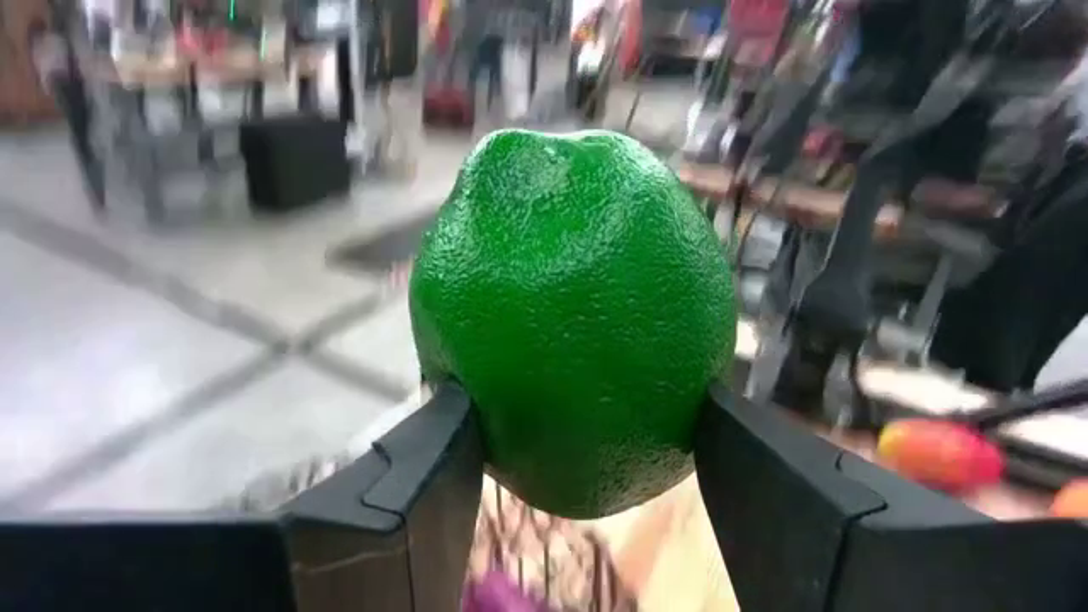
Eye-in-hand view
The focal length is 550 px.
* **viewer distance to the fruit located at (x=572, y=289):** 8.9 centimeters
* **width across the fruit located at (x=572, y=289):** 6.0 centimeters
